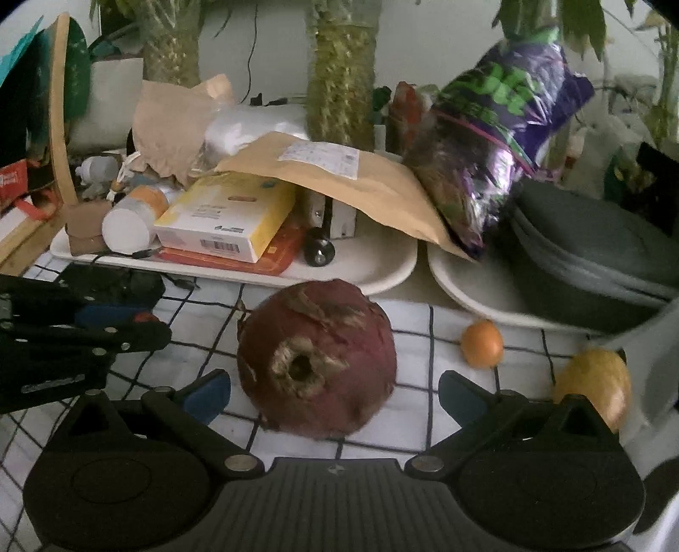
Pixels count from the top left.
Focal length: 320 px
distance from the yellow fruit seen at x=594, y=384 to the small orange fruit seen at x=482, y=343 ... 7.6cm
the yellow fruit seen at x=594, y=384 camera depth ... 12.5cm
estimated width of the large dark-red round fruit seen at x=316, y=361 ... 6.9cm
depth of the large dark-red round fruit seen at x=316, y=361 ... 11.6cm
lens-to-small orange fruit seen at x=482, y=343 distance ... 17.6cm
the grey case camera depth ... 15.4cm
